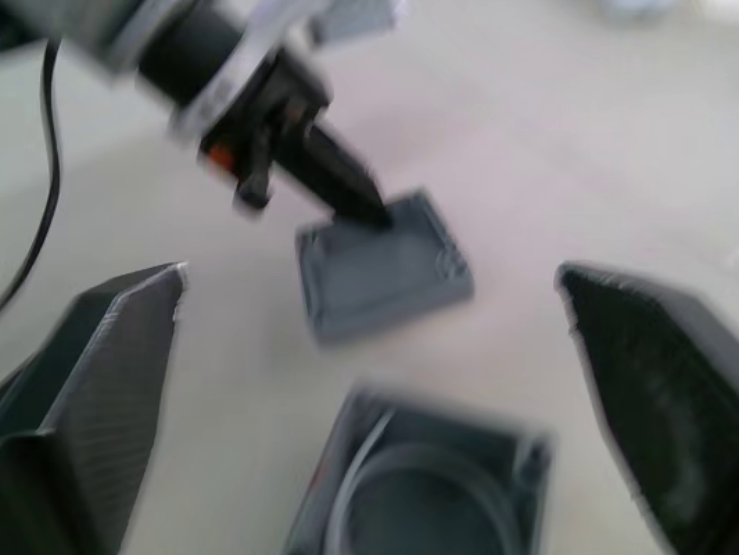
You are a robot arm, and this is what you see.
length the grey box @ 369,279 please
=> 76 mm
How much is the distance from the lid @ 684,397 to the grey box @ 369,279?
=> 195 mm
